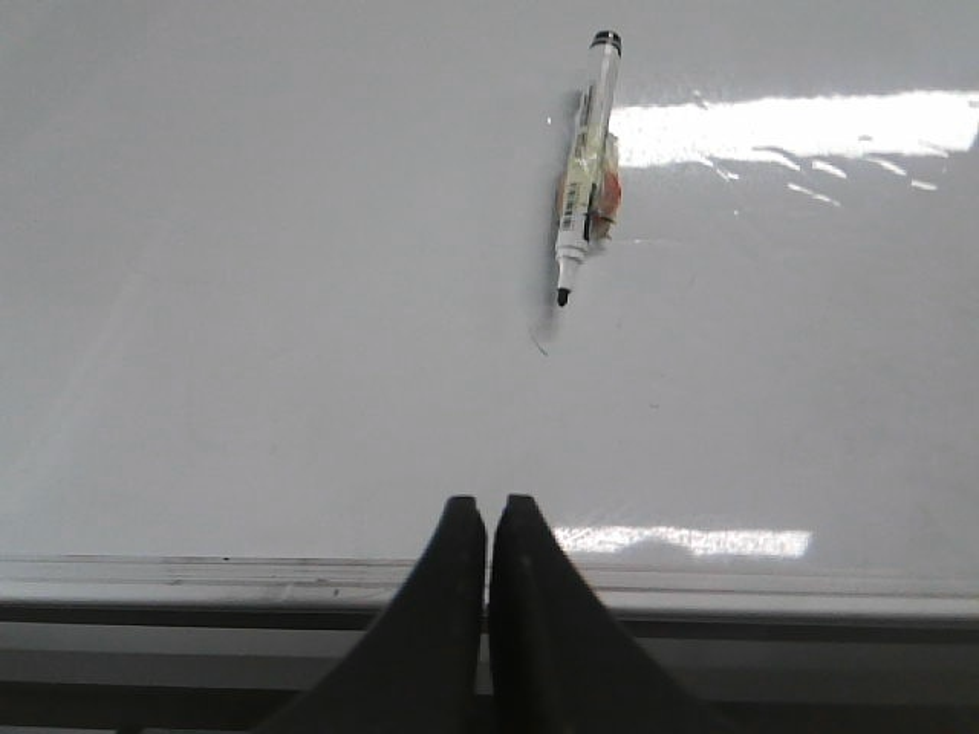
(1) If the hand keeps moving straight where it points, how far until the fingertips are level with the board seen at (231,308) (centimeters)?
Solution: It's 23.8 centimeters.
(2) how to center the jaws on the white marker seen at (585,167)? left or right, up or down, how much
Report lengths in centimeters.
Solution: The offset is 4.7 centimeters to the right and 2.3 centimeters up.
(3) Along the approach axis only, how far from the fingertips to the white marker seen at (585,167) (centimeters)?
Solution: Close to 25.3 centimeters.
(4) How far does the TCP still need to travel forward to reach the level of the faint short stroke seen at (540,340) (centimeters)?
Solution: 22.6 centimeters in the pointing direction.
(5) Is the board seen at (231,308) right of the gripper or left of it?
Solution: Left, judging by the image.
(6) What's the horizontal offset of the faint short stroke seen at (540,340) from the tool tip in this view (centimeters)?
Solution: Roughly 2.7 centimeters to the right for the faint short stroke seen at (540,340).
